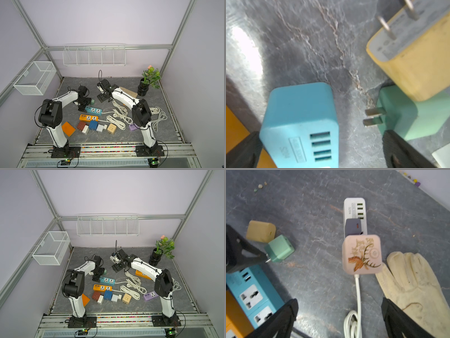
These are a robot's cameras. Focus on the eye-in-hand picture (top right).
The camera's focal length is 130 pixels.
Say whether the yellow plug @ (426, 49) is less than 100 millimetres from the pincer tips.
Yes

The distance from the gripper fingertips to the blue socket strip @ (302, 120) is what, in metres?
0.032

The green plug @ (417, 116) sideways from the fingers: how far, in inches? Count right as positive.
2.7

